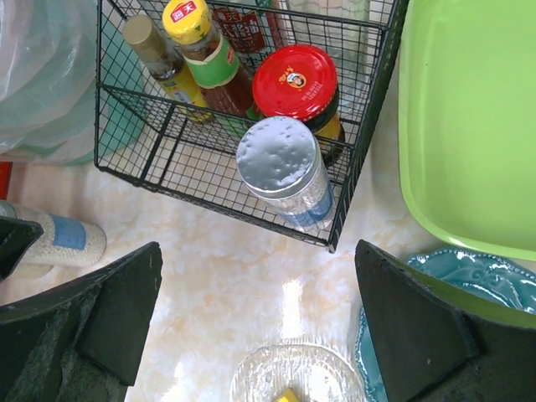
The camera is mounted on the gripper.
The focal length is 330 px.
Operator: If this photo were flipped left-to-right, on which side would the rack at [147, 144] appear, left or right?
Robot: Right.
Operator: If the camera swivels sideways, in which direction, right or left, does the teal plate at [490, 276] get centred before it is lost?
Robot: Right.
